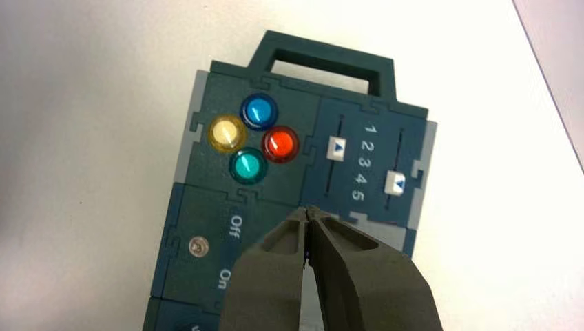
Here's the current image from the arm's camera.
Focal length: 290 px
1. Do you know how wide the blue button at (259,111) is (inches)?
1.2
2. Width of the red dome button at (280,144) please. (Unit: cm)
3.1
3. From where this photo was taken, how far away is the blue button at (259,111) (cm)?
24.4
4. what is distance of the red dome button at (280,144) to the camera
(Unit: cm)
24.5
